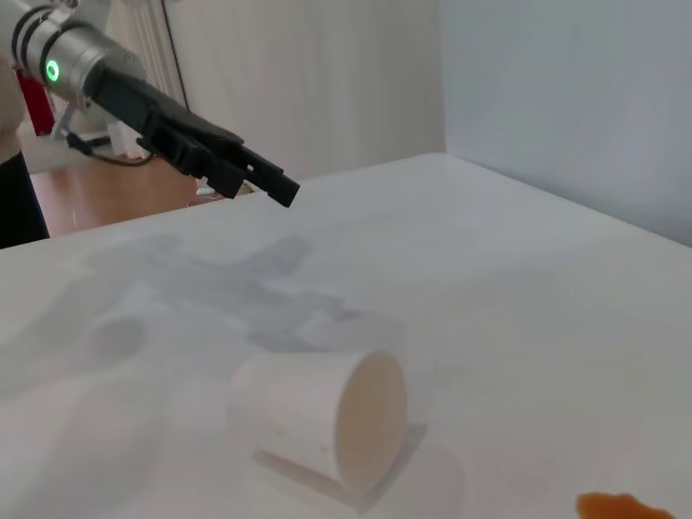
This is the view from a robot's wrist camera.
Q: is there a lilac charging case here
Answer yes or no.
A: no
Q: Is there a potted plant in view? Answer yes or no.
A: no
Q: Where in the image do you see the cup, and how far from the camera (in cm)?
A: (320, 416), 31.2 cm
